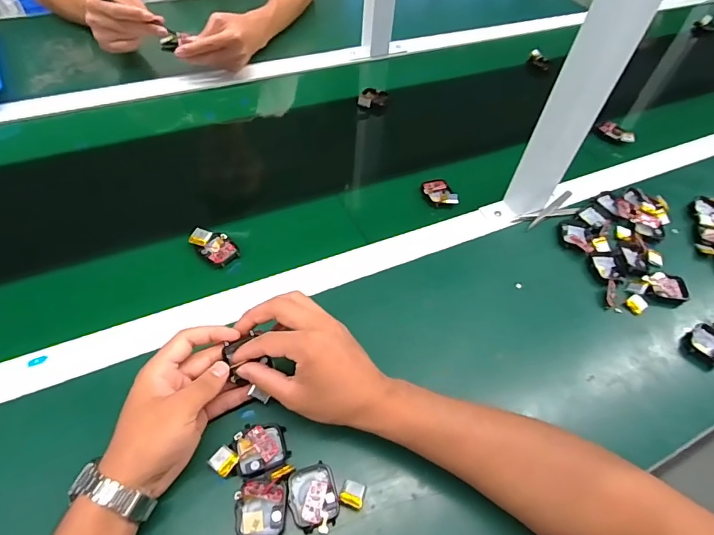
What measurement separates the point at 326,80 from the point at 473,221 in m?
0.746

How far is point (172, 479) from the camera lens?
1.095 feet

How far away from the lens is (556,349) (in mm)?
457

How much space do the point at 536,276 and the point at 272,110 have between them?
2.943ft

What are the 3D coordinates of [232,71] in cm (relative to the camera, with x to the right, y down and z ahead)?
(-20.1, -31.7, 71.6)

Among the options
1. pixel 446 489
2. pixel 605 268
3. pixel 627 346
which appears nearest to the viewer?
pixel 446 489

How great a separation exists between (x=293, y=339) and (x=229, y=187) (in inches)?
35.13

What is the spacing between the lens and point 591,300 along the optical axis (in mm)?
487

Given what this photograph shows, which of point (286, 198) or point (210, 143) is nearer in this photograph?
point (210, 143)

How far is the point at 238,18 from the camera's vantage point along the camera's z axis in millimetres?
688

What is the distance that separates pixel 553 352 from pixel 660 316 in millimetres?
140

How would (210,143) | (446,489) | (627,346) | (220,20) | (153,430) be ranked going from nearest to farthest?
(153,430) → (446,489) → (627,346) → (220,20) → (210,143)

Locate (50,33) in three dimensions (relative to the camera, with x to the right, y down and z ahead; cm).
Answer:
(-53.1, -40.6, 77.7)

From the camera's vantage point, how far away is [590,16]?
39.5cm

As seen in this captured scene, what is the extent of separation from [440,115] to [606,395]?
668mm

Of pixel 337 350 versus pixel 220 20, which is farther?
pixel 220 20

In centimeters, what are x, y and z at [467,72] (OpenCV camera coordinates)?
(22.0, -38.6, 86.3)

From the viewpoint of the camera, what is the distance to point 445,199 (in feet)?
1.841

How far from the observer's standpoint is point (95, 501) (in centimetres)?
29.0

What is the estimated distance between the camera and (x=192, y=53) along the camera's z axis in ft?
2.198

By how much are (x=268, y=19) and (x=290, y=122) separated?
43.7 cm

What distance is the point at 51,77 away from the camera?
26.67 inches

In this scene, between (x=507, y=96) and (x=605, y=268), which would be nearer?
(x=605, y=268)
